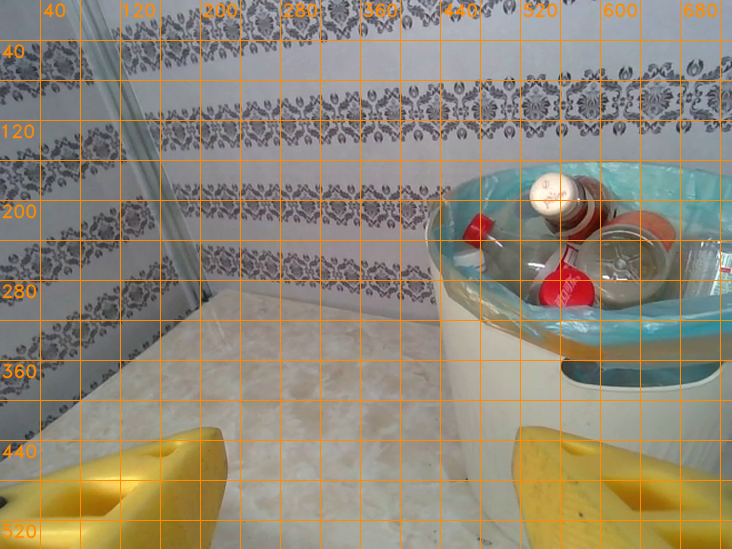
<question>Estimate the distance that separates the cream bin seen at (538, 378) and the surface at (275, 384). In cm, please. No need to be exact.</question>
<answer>Just about 48 centimetres.</answer>
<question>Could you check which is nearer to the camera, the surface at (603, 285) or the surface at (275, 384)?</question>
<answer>The surface at (603, 285) is closest.</answer>
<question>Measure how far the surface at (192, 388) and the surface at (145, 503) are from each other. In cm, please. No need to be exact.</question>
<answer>About 71 centimetres, straight-line.</answer>
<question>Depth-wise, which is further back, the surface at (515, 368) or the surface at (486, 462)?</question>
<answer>Farther: the surface at (486, 462)</answer>
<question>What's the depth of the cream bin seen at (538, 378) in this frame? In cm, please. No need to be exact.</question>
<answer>29 centimetres.</answer>
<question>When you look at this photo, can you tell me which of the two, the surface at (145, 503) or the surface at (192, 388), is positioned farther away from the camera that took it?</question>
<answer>The surface at (192, 388), it's more distant.</answer>
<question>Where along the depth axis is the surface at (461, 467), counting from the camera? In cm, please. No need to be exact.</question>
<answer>Looks like 51 centimetres.</answer>
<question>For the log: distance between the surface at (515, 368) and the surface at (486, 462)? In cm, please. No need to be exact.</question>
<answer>Somewhere around 14 centimetres.</answer>
